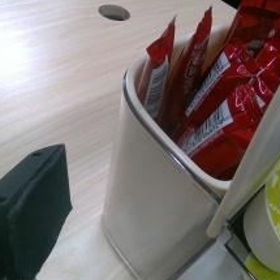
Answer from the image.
> Taking pixel (249, 189) as the closer one, how much farther is the white organiser at (145, 201) in cm?
5.1 cm.
> Less than 30 cm between the lens and pixel (257, 29)? (Y/N)
Y.
> Looking at this photo, is pixel (107, 110) or pixel (188, 73) farther from where the picture was taken?
Pixel (107, 110).
> I need to know which of pixel (137, 249) and pixel (25, 140) is farther from the camera.
Pixel (25, 140).
> What's the z-distance of pixel (199, 241) from the camera in cm?
11.4 cm.
> Compute the norm of the vector from the white organiser at (145, 201) to pixel (257, 29). I need it in cm.
11.5 cm.
